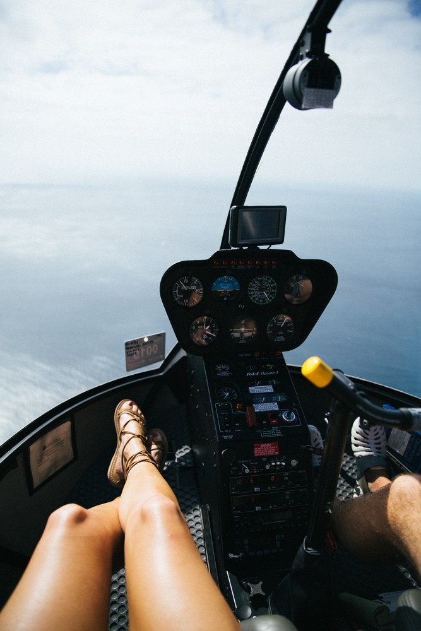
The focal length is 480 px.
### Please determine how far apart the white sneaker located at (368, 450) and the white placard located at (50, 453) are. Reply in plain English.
They're about 80.1 cm apart.

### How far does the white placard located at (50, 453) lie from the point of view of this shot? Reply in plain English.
I'd say 119.0 cm.

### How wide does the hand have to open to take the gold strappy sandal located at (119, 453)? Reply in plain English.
It measures about 7.8 cm.

